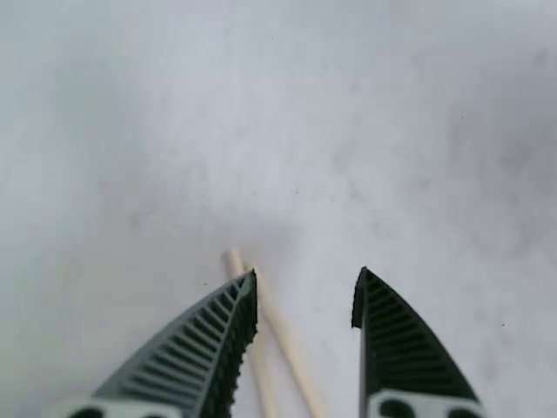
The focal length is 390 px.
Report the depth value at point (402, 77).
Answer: 15.9 centimeters
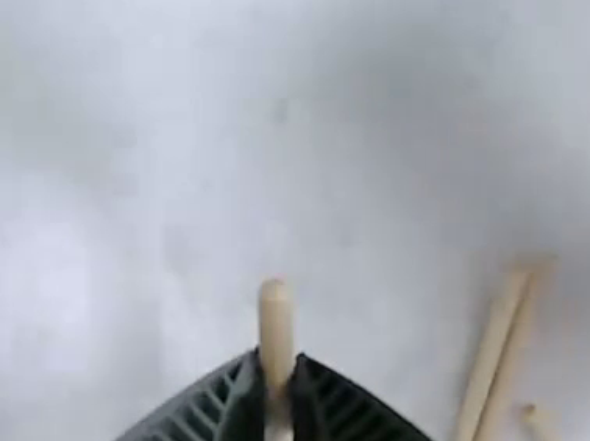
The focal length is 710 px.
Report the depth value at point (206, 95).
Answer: 14.7 centimeters
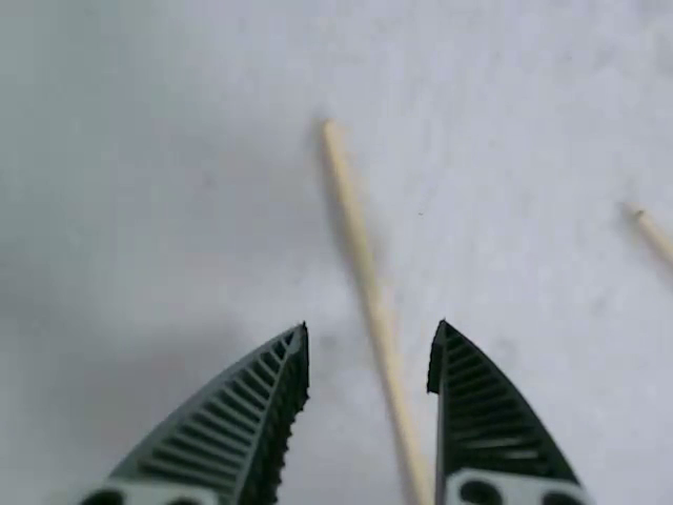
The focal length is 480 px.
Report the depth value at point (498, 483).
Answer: 7.5 centimeters
